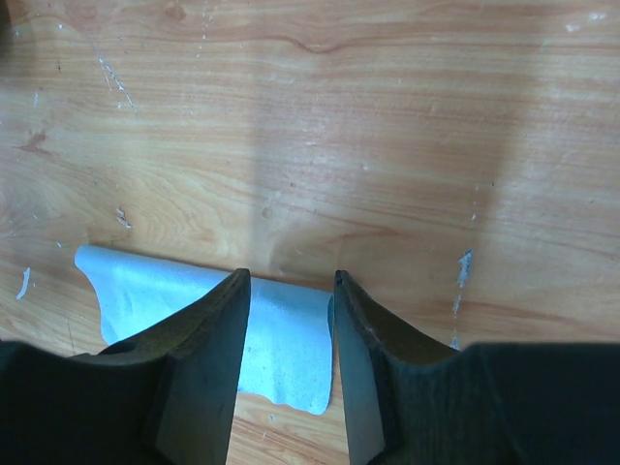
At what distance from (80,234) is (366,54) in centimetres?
17.6

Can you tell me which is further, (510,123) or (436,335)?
(436,335)

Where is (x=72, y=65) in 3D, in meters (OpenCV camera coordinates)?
(-0.108, -0.075, 0.171)

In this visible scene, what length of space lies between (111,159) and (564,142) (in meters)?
0.18

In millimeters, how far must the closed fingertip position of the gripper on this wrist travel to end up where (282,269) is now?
13

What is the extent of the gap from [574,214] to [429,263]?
0.154 feet

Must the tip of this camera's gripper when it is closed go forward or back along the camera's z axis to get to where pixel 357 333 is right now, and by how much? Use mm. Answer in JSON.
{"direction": "back", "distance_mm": 63}

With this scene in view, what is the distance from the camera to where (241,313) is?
12.7 cm

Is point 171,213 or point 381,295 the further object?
point 171,213

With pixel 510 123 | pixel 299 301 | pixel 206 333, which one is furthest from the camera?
pixel 299 301

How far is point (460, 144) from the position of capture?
121 millimetres

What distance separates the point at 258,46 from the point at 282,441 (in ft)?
0.61

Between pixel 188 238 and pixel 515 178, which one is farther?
pixel 188 238

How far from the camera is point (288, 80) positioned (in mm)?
135

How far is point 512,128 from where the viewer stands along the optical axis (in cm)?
11.4

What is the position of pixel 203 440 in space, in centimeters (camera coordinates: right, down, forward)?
(-2.3, 4.7, 8.3)

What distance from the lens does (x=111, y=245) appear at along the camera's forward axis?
0.20 meters

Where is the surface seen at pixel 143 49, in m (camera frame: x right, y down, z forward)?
(-0.067, -0.074, 0.154)

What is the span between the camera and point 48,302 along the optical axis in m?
0.24

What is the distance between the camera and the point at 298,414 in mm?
184

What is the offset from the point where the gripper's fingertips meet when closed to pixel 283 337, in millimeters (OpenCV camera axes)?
(-4, 29, 22)

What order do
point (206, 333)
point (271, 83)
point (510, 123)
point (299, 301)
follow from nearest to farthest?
1. point (206, 333)
2. point (510, 123)
3. point (271, 83)
4. point (299, 301)

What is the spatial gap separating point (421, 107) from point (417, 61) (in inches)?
0.55

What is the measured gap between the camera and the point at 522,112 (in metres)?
0.11

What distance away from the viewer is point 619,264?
0.11 meters

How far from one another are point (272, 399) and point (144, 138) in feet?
0.45

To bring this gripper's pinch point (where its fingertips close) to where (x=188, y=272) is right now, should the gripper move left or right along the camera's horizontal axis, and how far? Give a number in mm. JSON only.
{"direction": "left", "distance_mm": 49}
